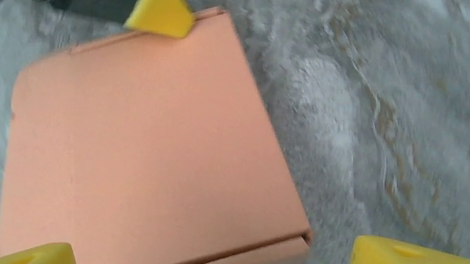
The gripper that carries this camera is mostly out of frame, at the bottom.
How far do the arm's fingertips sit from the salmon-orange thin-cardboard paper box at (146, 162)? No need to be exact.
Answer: 82 mm
